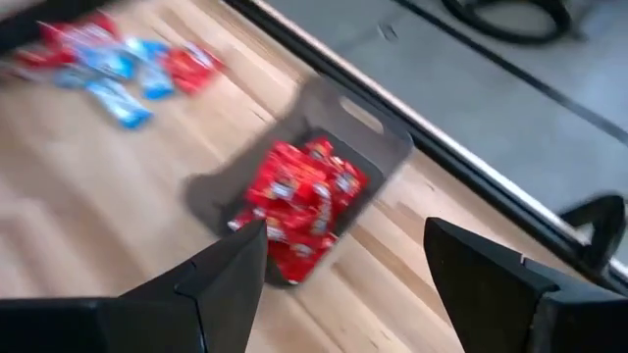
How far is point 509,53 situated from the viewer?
1666 millimetres

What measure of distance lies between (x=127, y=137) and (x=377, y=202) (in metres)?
0.317

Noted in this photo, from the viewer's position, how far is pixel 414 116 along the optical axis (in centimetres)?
40.9

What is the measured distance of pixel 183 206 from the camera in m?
0.358

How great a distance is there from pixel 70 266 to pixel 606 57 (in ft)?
7.711

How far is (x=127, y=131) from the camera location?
0.397 metres

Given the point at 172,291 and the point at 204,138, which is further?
the point at 204,138

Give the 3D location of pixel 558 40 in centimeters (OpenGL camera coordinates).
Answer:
(130.1, 74.0, -172.1)

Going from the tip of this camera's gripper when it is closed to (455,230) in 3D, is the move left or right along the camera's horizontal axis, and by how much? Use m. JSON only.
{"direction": "right", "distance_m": 0.029}

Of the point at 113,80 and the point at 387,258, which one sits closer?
the point at 387,258

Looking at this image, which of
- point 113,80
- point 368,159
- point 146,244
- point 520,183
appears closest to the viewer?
point 146,244

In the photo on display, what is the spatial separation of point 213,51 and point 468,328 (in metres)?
0.479

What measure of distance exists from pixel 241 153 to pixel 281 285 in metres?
0.164

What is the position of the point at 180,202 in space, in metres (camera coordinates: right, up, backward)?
(-0.159, -0.030, -0.360)

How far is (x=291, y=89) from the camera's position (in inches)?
17.14

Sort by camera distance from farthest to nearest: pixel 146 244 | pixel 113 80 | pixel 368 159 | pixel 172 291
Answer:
1. pixel 113 80
2. pixel 368 159
3. pixel 146 244
4. pixel 172 291

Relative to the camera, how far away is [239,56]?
1.504 ft

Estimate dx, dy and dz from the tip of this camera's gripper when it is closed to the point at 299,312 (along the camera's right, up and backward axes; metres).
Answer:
(-0.031, -0.116, -0.206)

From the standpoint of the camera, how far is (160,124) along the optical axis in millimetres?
404

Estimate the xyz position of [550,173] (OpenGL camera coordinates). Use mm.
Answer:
(996, 14, -1364)

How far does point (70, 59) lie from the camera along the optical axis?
0.434 metres

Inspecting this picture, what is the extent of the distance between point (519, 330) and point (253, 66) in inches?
17.76

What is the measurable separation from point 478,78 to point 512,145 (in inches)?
15.46

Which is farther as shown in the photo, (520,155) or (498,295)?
(520,155)

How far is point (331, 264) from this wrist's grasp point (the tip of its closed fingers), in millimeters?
239

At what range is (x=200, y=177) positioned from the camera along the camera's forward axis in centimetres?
37.4

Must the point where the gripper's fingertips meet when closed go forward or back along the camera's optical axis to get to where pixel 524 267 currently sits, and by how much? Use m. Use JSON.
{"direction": "back", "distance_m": 0.040}
